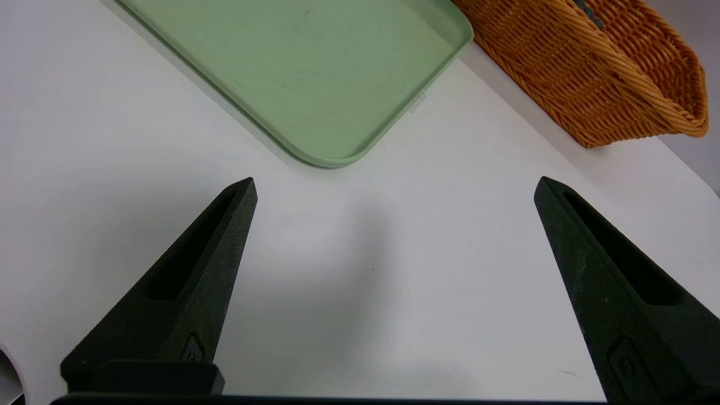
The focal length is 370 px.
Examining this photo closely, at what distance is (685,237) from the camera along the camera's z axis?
40.1 cm

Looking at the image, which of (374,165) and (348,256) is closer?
(348,256)

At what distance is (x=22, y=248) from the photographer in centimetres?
14.4

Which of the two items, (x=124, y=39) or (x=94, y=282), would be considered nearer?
(x=94, y=282)

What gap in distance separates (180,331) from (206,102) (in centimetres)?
17.3

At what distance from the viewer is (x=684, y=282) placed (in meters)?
0.36

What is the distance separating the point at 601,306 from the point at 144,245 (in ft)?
0.57

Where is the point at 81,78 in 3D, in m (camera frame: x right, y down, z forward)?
(-0.143, -0.064, 0.183)

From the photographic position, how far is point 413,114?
286 mm

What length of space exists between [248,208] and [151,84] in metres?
0.14

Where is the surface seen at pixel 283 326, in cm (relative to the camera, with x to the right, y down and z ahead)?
(-3.8, 5.8, 17.5)

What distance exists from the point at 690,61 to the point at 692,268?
229 millimetres

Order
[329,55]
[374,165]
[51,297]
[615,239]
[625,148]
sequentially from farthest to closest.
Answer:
[625,148], [329,55], [374,165], [51,297], [615,239]

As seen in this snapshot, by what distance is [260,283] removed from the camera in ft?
0.59

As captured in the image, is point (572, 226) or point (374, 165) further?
point (374, 165)

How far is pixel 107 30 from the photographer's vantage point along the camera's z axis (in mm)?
201

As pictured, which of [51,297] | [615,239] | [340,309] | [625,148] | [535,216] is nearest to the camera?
[615,239]

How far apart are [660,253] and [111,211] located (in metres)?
0.46

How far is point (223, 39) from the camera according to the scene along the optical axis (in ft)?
0.76

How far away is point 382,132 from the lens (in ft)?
0.82

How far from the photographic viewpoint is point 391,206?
0.776ft

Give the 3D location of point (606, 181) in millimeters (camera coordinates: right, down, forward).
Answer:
(252, -25, 375)

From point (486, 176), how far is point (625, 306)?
0.23 meters
